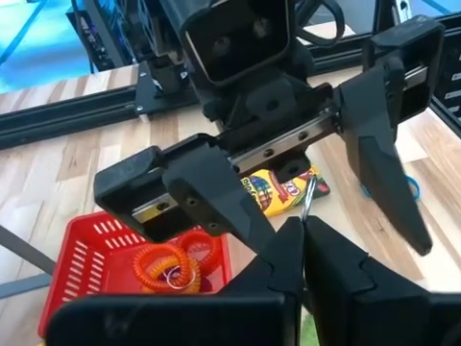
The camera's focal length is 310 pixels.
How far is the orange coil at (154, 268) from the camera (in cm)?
28.3
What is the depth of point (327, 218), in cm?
34.3
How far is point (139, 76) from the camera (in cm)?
54.9
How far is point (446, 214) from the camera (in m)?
0.331
